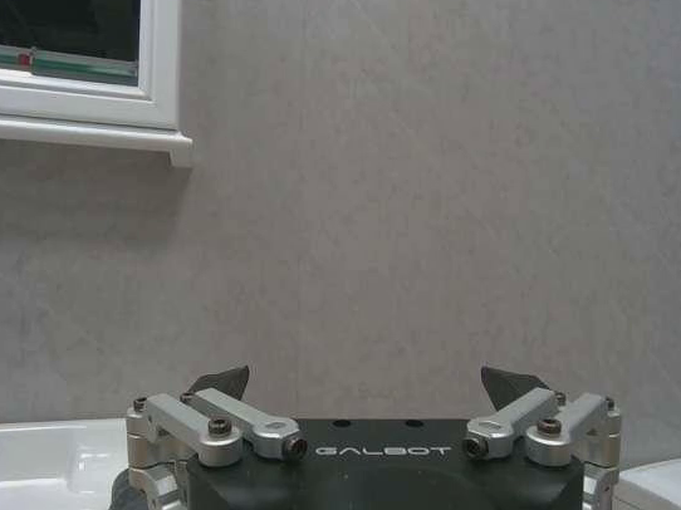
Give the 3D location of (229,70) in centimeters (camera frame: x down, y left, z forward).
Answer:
(-28.7, 17.3, 76.6)

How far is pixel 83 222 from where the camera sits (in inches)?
27.42

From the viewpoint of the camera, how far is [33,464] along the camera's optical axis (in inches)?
24.86

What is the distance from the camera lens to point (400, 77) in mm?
845

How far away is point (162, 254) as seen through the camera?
2.376ft

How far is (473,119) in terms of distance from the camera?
0.88 metres

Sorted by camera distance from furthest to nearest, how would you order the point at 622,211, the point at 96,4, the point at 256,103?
the point at 622,211, the point at 256,103, the point at 96,4

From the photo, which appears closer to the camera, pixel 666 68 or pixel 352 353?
pixel 352 353

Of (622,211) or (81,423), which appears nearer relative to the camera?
(81,423)

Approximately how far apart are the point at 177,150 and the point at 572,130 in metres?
0.73

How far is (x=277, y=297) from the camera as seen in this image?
2.520 ft

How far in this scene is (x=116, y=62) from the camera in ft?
2.12

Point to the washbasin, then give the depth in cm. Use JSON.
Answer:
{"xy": [23, 486], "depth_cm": 61.7}

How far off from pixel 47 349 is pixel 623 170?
3.457 ft

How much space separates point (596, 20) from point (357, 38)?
50.6 cm

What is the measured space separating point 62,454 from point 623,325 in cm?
97.7

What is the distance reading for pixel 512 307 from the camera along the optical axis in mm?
879

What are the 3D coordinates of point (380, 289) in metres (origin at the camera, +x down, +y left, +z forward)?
(0.058, -0.065, 0.815)
